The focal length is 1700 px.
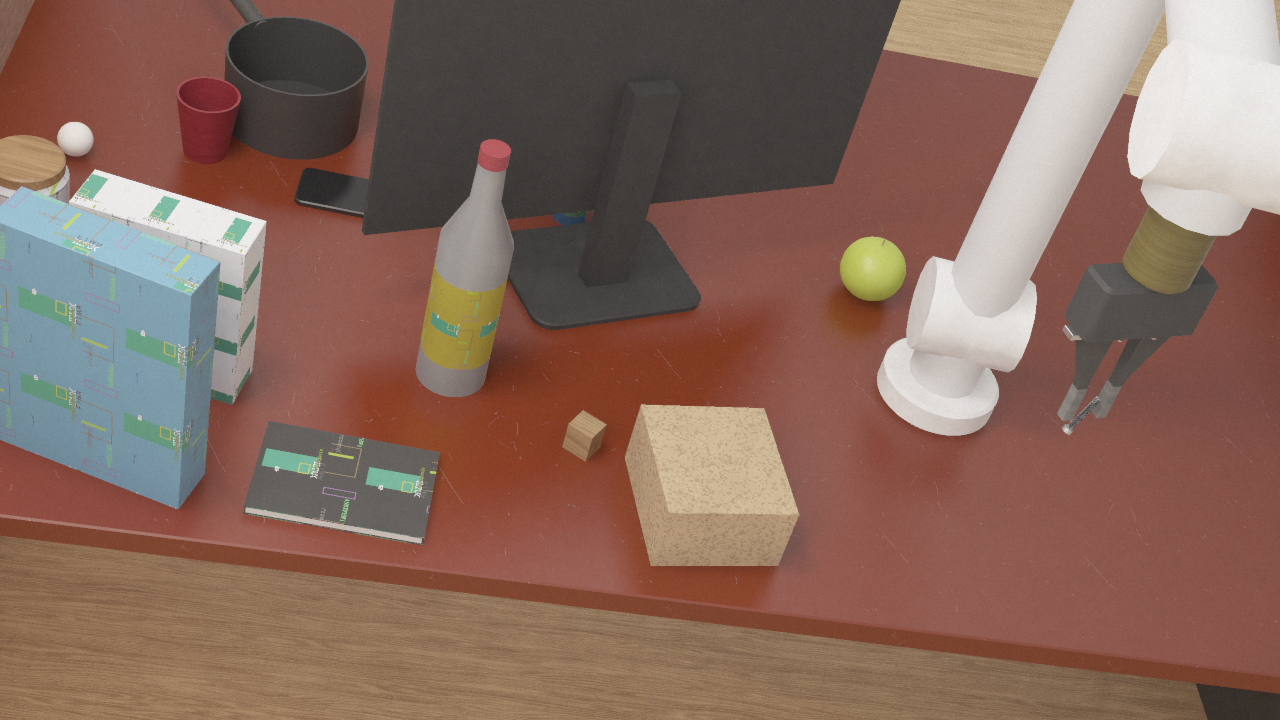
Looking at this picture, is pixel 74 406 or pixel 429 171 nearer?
pixel 74 406

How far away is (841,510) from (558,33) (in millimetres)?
584

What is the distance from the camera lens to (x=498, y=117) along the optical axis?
5.839ft

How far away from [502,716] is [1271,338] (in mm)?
1182

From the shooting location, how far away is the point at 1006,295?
1837 millimetres

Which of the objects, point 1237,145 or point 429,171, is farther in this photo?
point 429,171

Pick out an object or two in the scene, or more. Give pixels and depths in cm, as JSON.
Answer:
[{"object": "ball", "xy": [75, 139], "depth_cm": 194.0}, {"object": "box", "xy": [709, 486], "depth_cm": 168.3}]

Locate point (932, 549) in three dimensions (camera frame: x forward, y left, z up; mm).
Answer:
(1804, -311, -201)

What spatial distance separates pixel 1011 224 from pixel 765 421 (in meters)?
0.329

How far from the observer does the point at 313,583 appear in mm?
2545

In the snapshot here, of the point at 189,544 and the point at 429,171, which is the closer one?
the point at 189,544

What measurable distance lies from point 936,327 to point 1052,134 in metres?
0.268

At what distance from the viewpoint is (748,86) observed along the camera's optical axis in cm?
190.5

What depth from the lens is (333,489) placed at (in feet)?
5.464

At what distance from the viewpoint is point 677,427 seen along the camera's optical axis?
5.695ft

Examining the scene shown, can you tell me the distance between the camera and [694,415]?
1755mm

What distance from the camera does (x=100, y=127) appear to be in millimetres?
2017

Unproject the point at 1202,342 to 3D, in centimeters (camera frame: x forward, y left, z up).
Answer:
(219.2, -72.7, 2.3)
